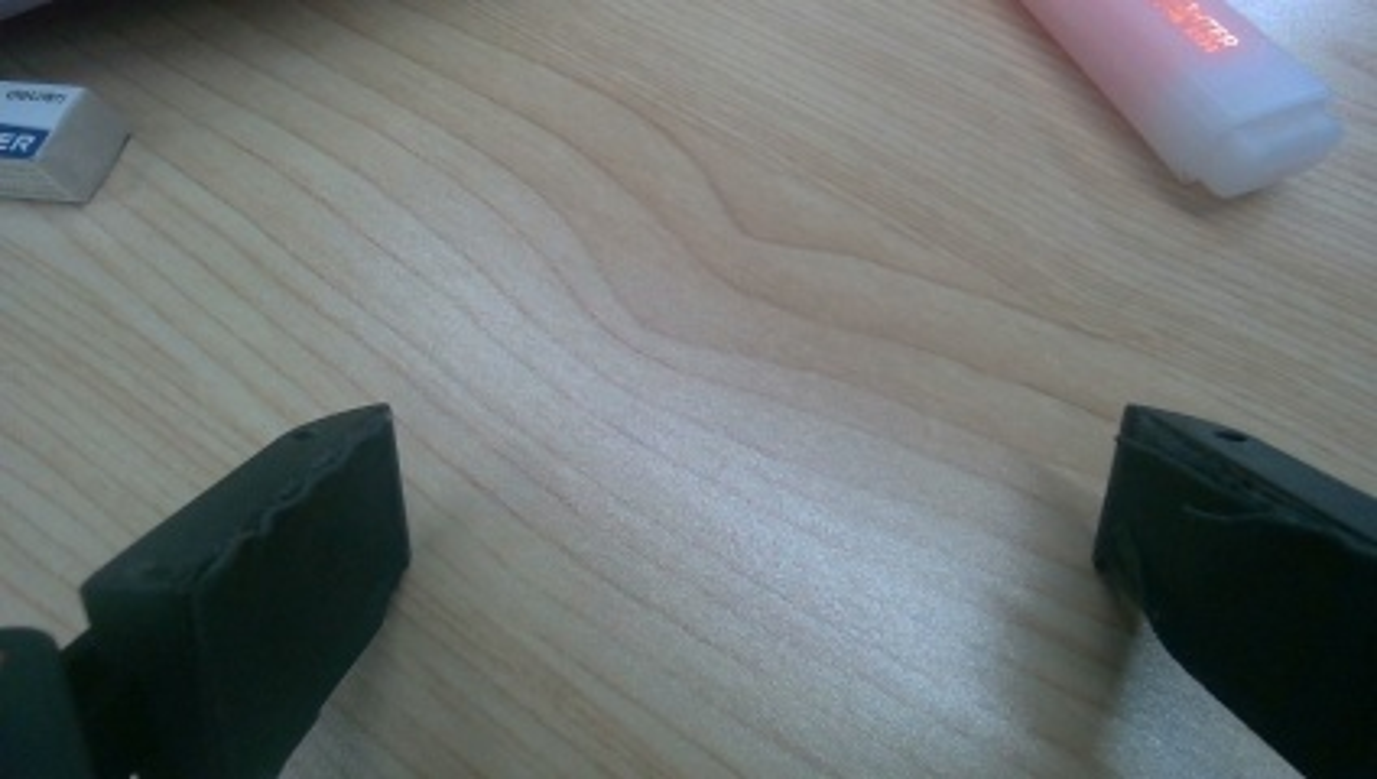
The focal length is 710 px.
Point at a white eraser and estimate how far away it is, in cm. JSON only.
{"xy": [63, 134], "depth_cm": 11.9}
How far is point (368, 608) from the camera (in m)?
0.07
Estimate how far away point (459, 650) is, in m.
0.09
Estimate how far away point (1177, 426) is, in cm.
7.4
